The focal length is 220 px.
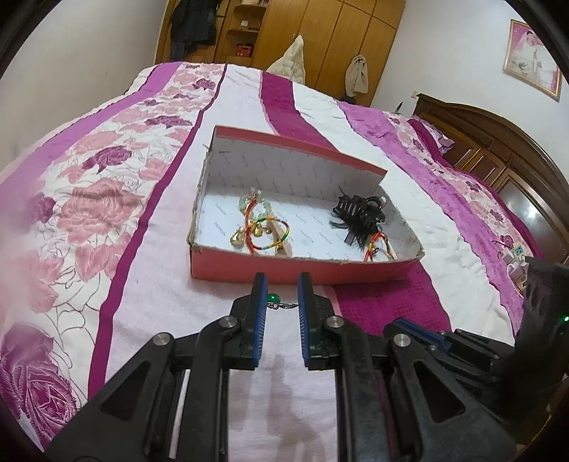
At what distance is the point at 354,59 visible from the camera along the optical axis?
1.937 metres

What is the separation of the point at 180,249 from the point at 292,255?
119 mm

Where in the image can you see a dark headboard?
(498, 148)

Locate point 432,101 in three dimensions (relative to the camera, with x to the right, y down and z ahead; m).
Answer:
(1.353, -1.113, 1.358)

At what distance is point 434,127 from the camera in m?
1.281

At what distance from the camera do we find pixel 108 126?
358 millimetres

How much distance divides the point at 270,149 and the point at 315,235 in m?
0.126

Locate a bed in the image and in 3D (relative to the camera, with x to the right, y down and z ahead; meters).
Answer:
(320, 106), at (0.209, -0.625, 1.007)

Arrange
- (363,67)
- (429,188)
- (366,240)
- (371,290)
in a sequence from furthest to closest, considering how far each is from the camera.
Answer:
(363,67) > (429,188) > (366,240) > (371,290)

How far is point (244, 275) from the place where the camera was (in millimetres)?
184

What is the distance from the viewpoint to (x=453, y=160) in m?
1.124

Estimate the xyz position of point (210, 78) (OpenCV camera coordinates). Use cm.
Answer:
(-34.1, -72.3, 84.6)

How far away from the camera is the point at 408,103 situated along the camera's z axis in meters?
1.749

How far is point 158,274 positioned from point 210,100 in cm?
73.7

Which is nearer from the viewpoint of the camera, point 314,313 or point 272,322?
point 314,313

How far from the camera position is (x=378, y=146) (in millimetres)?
844

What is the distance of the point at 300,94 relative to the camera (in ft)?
3.335

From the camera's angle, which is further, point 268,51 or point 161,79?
point 268,51

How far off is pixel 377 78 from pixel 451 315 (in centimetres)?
295.4

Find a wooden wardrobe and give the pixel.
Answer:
(348, 31)
